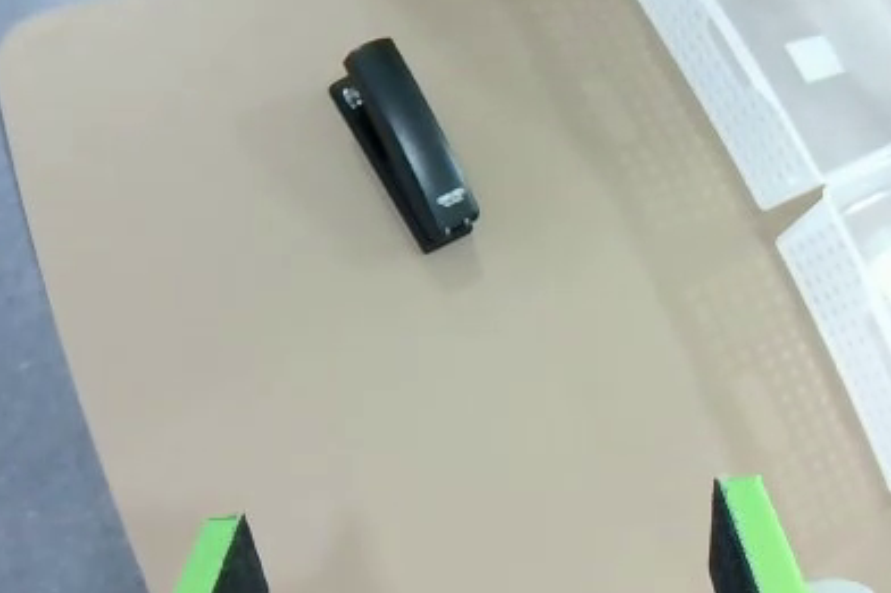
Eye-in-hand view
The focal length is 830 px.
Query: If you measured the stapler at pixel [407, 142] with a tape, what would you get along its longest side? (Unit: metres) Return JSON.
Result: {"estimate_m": 0.117}
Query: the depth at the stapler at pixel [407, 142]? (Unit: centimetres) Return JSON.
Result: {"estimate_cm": 43.5}
